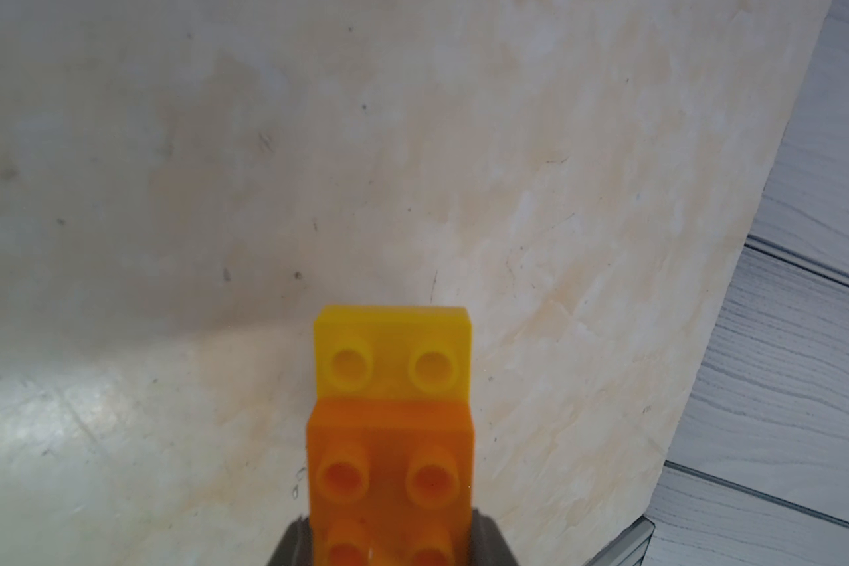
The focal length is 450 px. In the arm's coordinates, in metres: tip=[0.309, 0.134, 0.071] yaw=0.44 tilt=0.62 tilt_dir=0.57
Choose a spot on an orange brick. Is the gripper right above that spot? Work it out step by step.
Orange brick: pixel (390, 458)
Where the gripper would land: (397, 527)
Error right in the image ≈ -0.005 m
Error up in the image ≈ 0.023 m
Image right, in the arm's axes = (cos(yaw), sin(yaw)) = (cos(0.44), sin(0.44)) = (0.905, 0.426)
Image up, in the arm's axes = (-sin(yaw), cos(yaw)) = (-0.426, 0.905)
Move = error right × image right + error up × image up = -0.005 × (0.905, 0.426) + 0.023 × (-0.426, 0.905) = (-0.014, 0.019) m
Target = tip + move = (0.309, 0.134) + (-0.014, 0.019) = (0.295, 0.153) m
Distance to move = √((-0.014)² + 0.019²) = 0.024 m
Lined up (within 0.02 m)? 0.024 ≥ 0.02, so no
